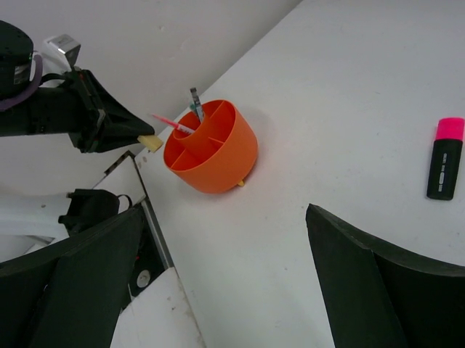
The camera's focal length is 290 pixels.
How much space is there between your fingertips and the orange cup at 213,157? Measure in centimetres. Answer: 27 cm
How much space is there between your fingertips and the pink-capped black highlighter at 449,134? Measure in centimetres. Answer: 32 cm
